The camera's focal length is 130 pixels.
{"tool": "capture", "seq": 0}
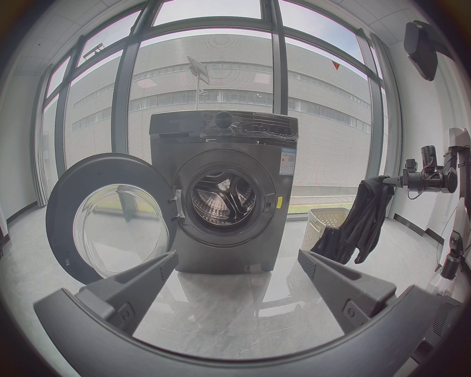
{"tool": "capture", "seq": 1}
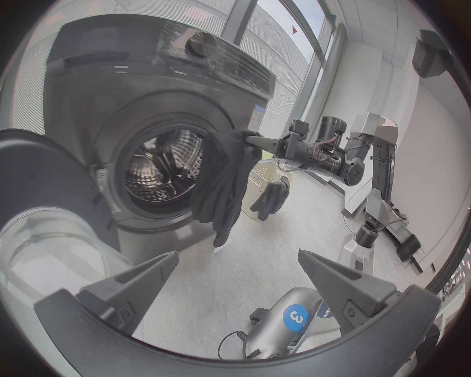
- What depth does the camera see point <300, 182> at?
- 1.866m, roughly.
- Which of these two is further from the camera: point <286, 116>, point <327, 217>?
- Point <286, 116> lies farther out.
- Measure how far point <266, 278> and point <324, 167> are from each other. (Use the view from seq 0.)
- ~1.213m
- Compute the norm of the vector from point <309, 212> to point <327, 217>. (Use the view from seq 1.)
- 0.301m
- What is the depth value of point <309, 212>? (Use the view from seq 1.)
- I'd say 1.263m.
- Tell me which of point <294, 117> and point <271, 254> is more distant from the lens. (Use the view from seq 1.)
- Point <294, 117> sits farther back.
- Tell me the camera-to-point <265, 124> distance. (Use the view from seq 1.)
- Its depth is about 1.483m.
